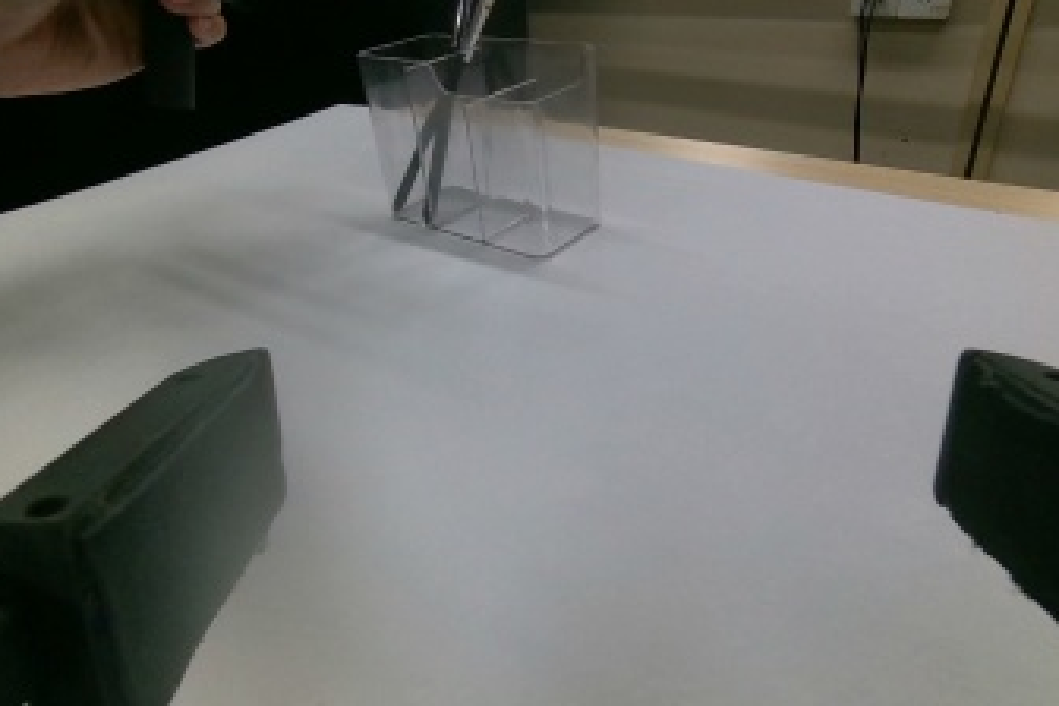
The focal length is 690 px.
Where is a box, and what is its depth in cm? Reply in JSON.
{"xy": [486, 140], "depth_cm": 34.7}
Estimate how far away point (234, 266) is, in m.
0.393
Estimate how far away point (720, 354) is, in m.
0.284
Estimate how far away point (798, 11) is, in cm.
136.0
